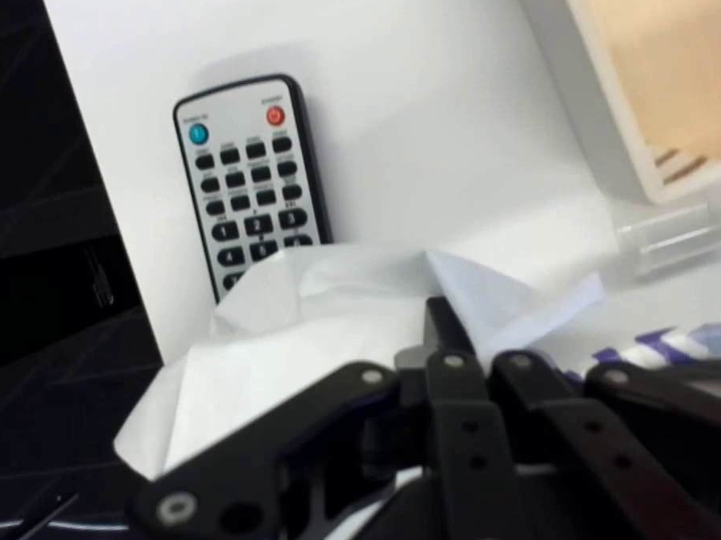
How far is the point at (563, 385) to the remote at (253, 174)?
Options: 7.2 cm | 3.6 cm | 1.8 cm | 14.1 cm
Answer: 14.1 cm
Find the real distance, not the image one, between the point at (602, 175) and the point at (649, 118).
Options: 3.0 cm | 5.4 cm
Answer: 3.0 cm
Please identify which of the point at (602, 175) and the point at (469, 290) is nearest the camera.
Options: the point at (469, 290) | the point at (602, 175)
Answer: the point at (469, 290)
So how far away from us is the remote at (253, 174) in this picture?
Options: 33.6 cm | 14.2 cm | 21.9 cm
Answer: 21.9 cm
